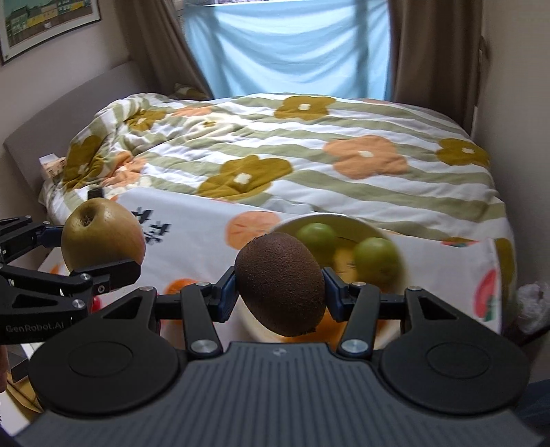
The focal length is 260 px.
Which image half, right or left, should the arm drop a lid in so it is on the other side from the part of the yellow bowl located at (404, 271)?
left
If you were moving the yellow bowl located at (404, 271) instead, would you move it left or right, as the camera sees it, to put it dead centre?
left
